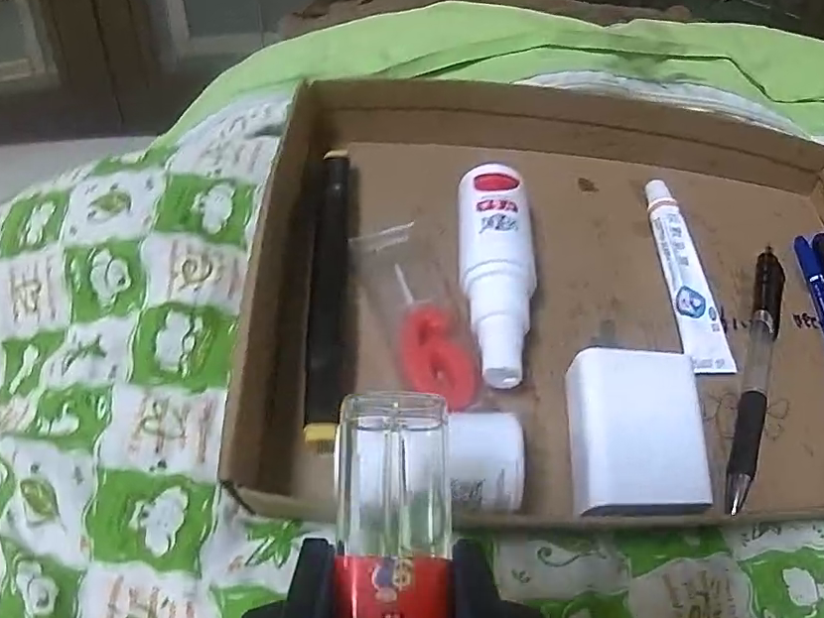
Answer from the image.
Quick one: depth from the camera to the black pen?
approximately 22.1 centimetres
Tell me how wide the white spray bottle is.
approximately 2.8 centimetres
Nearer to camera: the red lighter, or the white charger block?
the red lighter
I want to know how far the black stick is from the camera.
approximately 23.2 centimetres
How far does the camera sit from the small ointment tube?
approximately 23.9 centimetres
